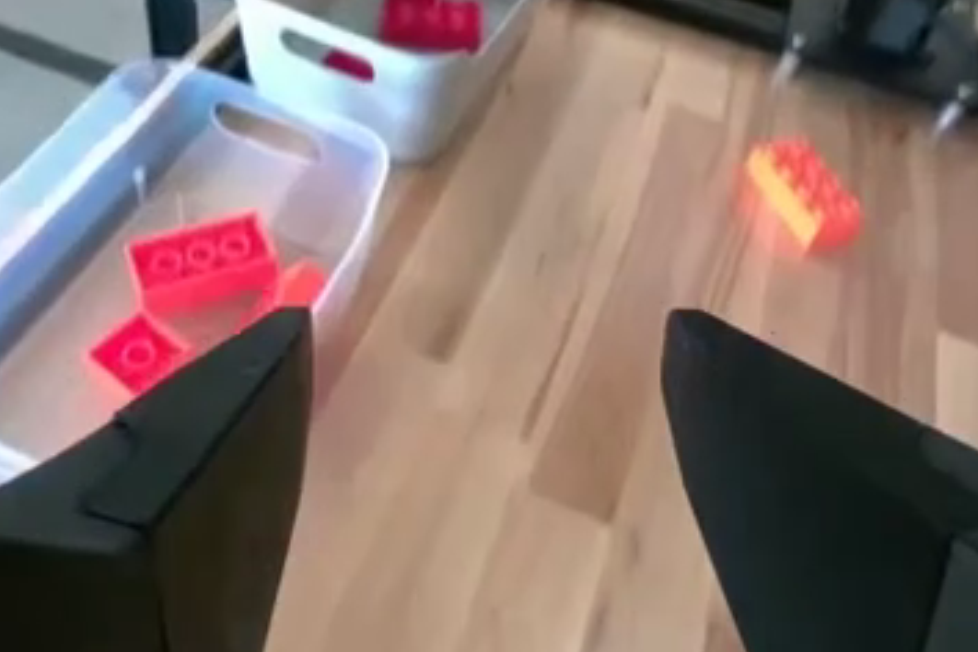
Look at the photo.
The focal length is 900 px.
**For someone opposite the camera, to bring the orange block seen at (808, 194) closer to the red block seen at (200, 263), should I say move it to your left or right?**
Right.

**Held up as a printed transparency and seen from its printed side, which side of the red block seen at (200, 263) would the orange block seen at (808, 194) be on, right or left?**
Right.

